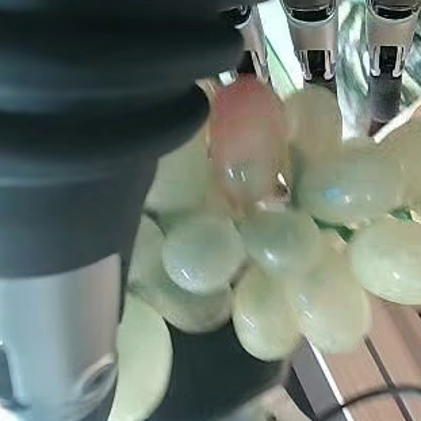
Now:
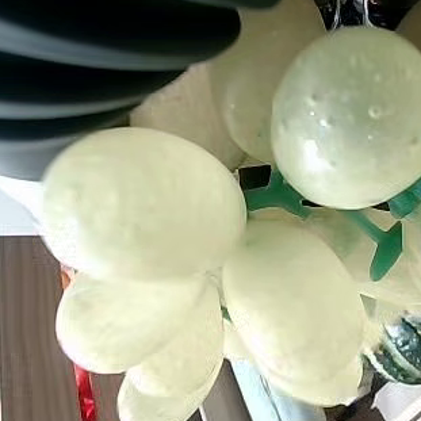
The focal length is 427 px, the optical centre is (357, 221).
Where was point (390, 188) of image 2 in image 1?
moved
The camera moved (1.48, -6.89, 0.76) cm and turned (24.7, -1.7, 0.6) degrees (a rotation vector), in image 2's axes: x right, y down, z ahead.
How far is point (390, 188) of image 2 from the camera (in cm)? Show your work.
Same point in image 1: it moved, so can't triangulate
Depth by eye ≈ 6.6 cm
